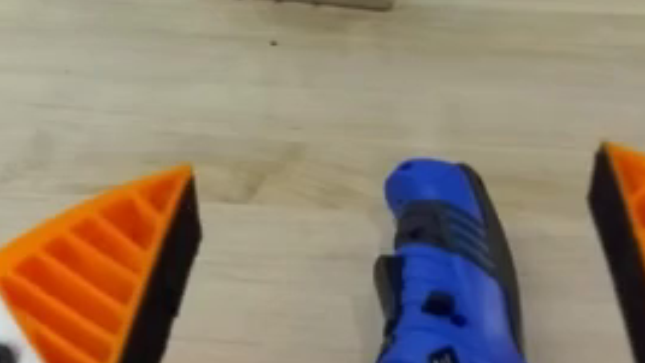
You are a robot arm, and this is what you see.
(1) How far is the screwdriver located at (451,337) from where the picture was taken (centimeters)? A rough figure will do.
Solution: 30 cm.
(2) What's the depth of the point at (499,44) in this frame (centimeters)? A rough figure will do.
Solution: 51 cm.
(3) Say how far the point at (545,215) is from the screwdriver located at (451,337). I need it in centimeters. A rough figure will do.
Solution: 12 cm.
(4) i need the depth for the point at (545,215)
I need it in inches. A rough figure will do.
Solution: 16 in.
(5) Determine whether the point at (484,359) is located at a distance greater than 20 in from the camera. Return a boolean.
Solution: False
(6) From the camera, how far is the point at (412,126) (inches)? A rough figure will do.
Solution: 18 in.
